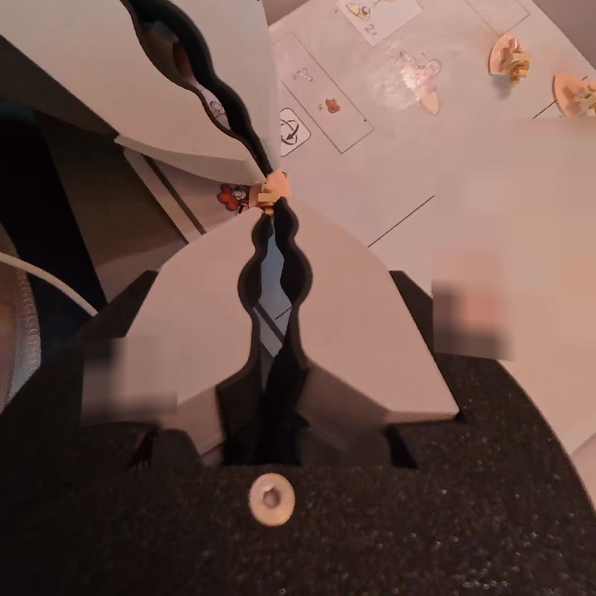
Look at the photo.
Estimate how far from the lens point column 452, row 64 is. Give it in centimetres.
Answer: Approximately 15.0 cm.
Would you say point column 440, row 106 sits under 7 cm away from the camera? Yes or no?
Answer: no
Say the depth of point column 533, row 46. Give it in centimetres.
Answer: Depth: 15.2 cm.
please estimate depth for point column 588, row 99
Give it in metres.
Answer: Approximately 0.146 m.
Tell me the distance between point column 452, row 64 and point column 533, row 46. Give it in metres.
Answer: Just about 0.036 m.
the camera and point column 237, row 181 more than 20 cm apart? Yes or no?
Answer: no
